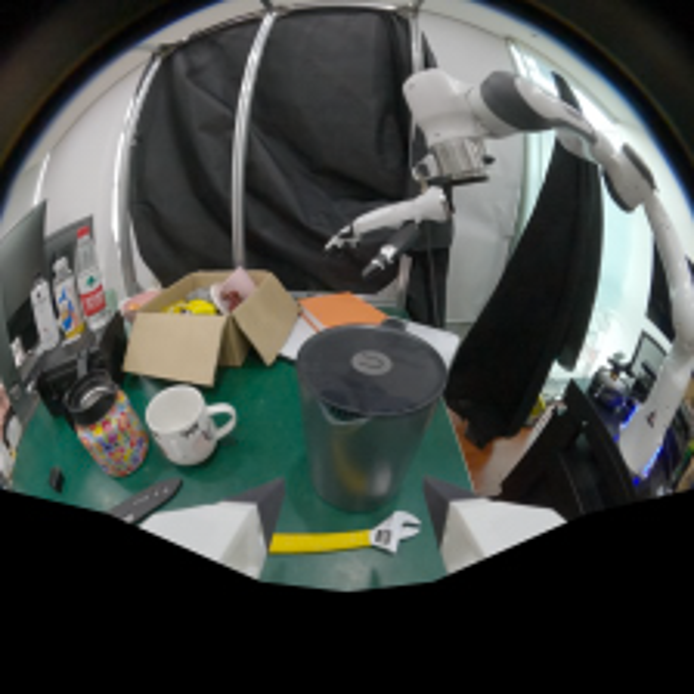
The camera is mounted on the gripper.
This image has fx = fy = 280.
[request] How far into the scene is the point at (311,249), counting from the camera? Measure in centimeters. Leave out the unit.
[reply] 72.7
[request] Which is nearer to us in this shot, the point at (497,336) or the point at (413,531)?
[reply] point at (413,531)
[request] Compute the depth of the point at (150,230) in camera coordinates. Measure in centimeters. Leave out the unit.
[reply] 70.3
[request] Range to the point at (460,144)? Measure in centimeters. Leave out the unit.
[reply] 23.4
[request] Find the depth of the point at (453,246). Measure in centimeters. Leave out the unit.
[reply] 121.5
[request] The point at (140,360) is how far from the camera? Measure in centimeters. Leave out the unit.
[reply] 40.4
